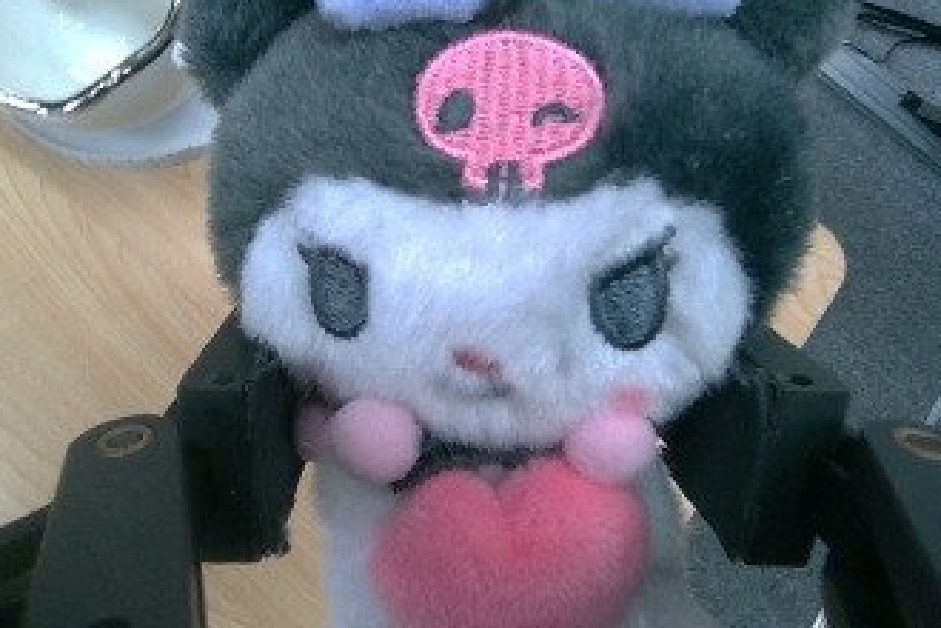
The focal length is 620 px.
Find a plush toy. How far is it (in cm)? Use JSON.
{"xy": [511, 186], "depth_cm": 6.5}
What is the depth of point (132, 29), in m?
0.320
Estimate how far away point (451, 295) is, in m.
0.067
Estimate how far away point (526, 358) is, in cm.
6.9
